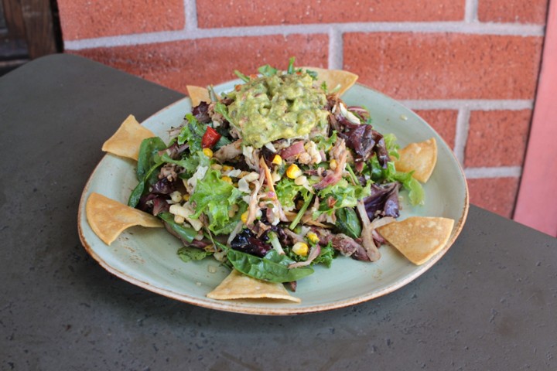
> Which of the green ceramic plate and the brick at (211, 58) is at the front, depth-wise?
The green ceramic plate.
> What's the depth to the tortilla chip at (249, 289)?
0.549 meters.
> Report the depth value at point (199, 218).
0.612 meters.
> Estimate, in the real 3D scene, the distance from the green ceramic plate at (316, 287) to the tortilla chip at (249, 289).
0.047 meters.
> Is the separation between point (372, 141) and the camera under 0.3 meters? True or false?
False.
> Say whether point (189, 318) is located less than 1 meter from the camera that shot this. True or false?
True.
